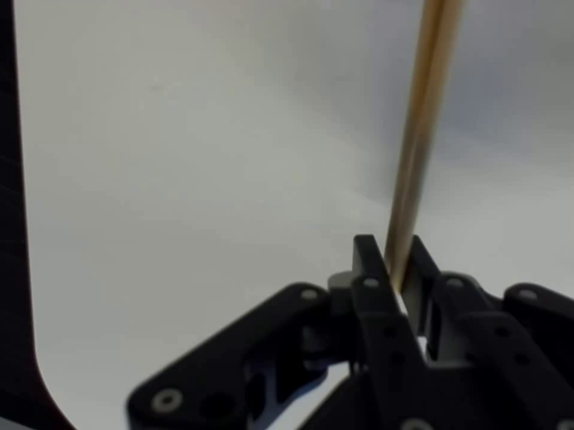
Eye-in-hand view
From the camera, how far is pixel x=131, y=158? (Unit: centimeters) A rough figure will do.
21 centimeters.
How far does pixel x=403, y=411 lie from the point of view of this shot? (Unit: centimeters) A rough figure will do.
7 centimeters.
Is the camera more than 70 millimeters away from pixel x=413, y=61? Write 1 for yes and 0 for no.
1
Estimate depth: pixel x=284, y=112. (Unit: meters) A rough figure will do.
0.18 meters.
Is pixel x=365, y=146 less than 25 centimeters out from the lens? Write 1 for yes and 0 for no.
1
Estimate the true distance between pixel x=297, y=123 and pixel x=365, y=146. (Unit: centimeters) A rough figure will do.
3 centimeters.
